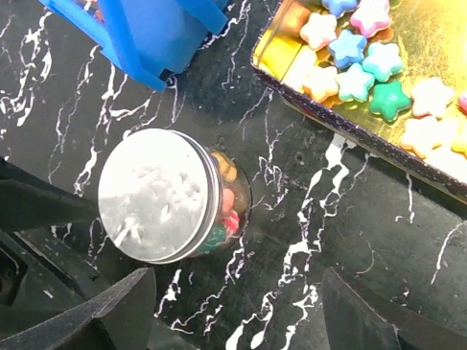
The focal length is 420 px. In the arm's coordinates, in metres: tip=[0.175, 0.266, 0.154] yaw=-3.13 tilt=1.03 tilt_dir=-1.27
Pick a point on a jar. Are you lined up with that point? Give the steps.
Jar: at (173, 184)
Going straight down, the gripper lands at: (331, 270)
Offset right in the picture ≈ -0.075 m
Offset up in the picture ≈ 0.053 m
Picture right, in the arm's axes = (cos(yaw), sin(yaw)) = (cos(-3.13), sin(-3.13)) = (-1.000, -0.012)
Picture up, in the arm's axes = (-sin(yaw), cos(yaw)) = (0.012, -1.000)
Move = offset right · picture right + offset up · picture up = -0.075 · (-1.000, -0.012) + 0.053 · (0.012, -1.000) = (0.076, -0.052) m
Goal = tip + move = (0.175, 0.266) + (0.076, -0.052) = (0.251, 0.214) m
Distance to move = √(0.076² + (-0.052)²) = 0.092 m
Lined up (within 0.02 m)? 0.092 ≥ 0.02, so no
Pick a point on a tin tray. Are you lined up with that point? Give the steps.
Tin tray: at (441, 31)
Going straight down, the gripper lands at: (331, 270)
Offset right in the picture ≈ 0.075 m
Offset up in the picture ≈ 0.145 m
Picture right, in the arm's axes = (cos(yaw), sin(yaw)) = (cos(-3.13), sin(-3.13)) = (-1.000, -0.012)
Picture up, in the arm's axes = (-sin(yaw), cos(yaw)) = (0.012, -1.000)
Move = offset right · picture right + offset up · picture up = 0.075 · (-1.000, -0.012) + 0.145 · (0.012, -1.000) = (-0.073, -0.146) m
Goal = tip + move = (0.175, 0.266) + (-0.073, -0.146) = (0.102, 0.120) m
Distance to move = √((-0.073)² + (-0.146)²) = 0.163 m
Lined up (within 0.02 m)? 0.163 ≥ 0.02, so no
